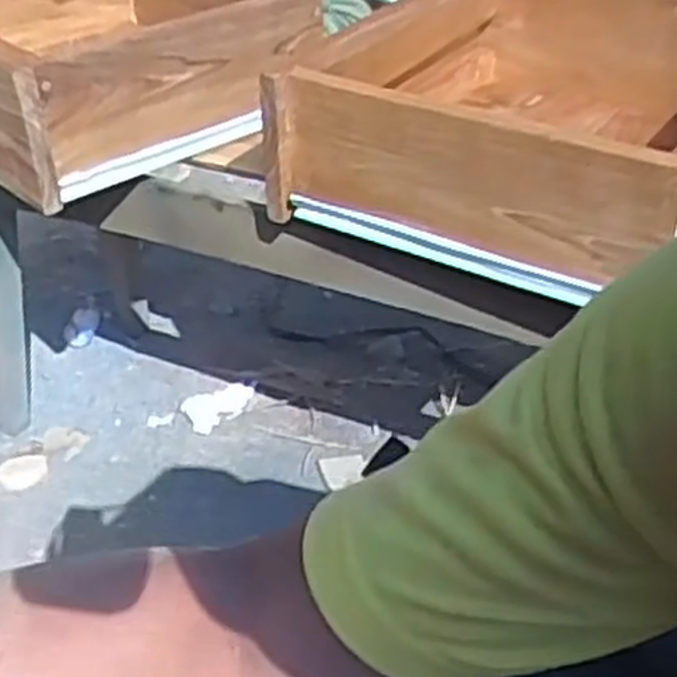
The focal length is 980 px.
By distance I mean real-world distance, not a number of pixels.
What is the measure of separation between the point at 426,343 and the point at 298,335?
0.21 metres

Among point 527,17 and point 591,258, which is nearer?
point 591,258

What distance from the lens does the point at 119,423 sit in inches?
53.60

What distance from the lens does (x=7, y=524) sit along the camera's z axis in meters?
1.23

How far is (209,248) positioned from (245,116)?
146 mm

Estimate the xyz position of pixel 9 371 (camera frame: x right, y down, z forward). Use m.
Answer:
(-0.444, 0.045, 1.323)

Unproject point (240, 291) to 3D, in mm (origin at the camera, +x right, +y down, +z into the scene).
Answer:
(-160, -75, 1602)

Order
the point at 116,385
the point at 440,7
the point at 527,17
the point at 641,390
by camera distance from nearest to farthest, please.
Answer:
the point at 641,390 < the point at 440,7 < the point at 527,17 < the point at 116,385

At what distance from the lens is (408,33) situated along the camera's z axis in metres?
0.95

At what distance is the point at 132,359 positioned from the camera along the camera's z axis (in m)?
1.49

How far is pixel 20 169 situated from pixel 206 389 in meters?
0.54

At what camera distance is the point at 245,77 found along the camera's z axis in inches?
40.85

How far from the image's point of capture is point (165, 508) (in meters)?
1.23

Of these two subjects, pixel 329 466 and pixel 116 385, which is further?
pixel 116 385

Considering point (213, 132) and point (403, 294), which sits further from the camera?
point (213, 132)

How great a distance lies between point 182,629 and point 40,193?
669 millimetres

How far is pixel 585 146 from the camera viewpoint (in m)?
0.72

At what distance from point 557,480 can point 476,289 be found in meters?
0.56

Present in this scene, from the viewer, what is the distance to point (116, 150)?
976 mm

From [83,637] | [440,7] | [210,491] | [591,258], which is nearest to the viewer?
[83,637]

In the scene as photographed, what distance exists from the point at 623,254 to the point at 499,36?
43.5cm

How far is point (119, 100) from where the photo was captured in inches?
37.68

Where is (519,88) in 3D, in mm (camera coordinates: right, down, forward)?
(192, -264, 1061)
